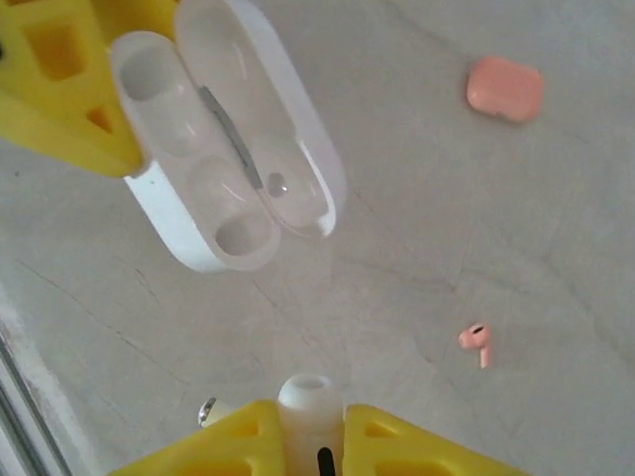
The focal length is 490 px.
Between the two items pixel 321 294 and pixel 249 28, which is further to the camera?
pixel 321 294

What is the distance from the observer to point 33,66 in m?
0.090

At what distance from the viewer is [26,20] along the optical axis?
0.289 ft

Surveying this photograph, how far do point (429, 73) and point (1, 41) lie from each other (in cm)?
35.5

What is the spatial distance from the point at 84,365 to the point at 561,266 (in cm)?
35.0

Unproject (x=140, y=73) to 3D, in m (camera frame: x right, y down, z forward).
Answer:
(-0.039, -0.036, 0.108)

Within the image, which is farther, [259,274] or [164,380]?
[259,274]

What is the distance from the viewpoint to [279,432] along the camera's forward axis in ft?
0.255

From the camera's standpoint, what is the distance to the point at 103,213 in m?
0.327

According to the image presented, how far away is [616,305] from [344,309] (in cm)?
21.7

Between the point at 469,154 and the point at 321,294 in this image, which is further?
the point at 469,154

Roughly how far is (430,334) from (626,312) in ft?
0.534

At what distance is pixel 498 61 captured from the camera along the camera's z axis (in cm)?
38.7

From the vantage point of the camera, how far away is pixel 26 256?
0.313 meters

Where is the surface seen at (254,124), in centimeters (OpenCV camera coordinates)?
(-1.4, -2.6, 11.2)

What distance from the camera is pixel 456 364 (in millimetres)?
350

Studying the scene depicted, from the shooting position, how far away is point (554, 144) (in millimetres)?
402
